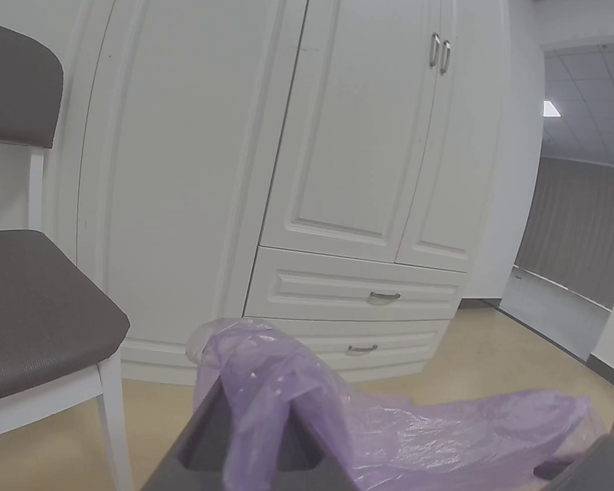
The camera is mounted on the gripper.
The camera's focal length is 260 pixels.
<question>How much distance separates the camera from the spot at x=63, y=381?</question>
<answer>16.0 centimeters</answer>
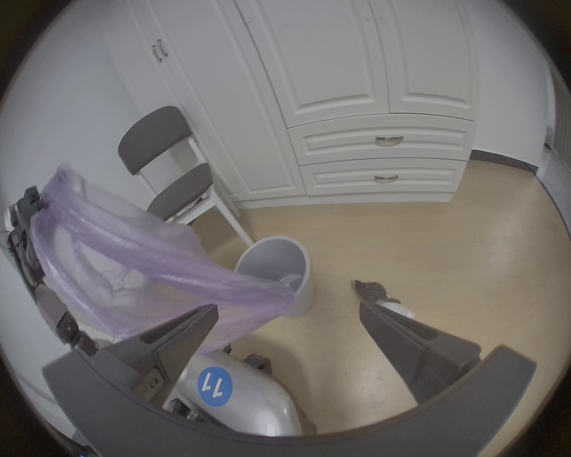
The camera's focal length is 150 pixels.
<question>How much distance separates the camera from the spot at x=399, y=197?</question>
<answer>66.7 centimeters</answer>
